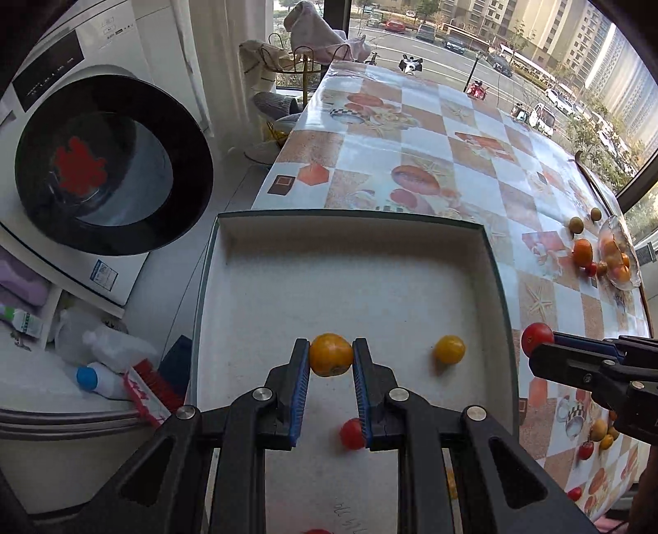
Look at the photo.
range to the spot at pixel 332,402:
0.153 meters
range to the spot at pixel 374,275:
0.190 meters
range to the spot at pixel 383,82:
0.325 meters
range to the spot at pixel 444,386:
0.160 meters
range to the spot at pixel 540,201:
0.253 meters
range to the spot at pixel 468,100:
0.329 meters
